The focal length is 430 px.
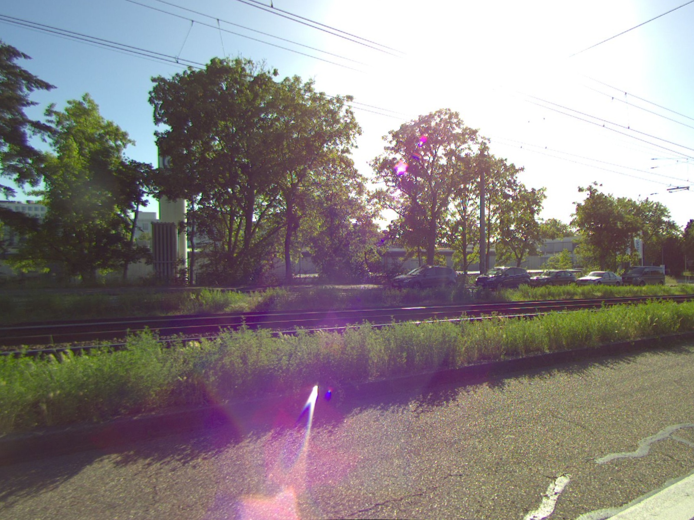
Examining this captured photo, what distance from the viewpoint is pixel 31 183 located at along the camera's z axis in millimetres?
36186

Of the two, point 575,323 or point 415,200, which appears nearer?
point 575,323

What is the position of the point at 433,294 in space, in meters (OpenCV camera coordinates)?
(3.19, 1.23, 15.57)

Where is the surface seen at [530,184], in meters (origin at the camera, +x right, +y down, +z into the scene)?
(16.42, -6.48, 37.39)

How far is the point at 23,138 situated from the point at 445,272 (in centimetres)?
3004

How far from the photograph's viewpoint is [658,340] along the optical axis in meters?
7.94

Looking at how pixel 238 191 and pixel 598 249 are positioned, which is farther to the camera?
pixel 598 249

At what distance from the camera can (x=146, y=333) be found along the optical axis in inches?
311

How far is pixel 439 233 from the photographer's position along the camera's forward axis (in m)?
35.9

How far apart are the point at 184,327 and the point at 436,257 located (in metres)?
32.7

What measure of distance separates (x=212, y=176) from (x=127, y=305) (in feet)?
54.9

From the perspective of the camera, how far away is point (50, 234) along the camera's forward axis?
111 ft

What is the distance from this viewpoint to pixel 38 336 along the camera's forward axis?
289 inches

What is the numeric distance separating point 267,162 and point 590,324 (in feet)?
63.1

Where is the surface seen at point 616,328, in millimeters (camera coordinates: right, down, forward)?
(5042, 1228, 7712)

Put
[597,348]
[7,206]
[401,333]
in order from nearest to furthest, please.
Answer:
1. [401,333]
2. [597,348]
3. [7,206]

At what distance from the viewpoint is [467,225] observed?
1538 inches

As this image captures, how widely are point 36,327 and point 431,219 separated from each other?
27.3m

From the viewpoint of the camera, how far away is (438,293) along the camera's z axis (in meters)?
16.1

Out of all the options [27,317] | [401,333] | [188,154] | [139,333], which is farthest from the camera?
[188,154]

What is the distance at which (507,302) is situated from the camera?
16.1 m

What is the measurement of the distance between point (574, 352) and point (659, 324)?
337cm
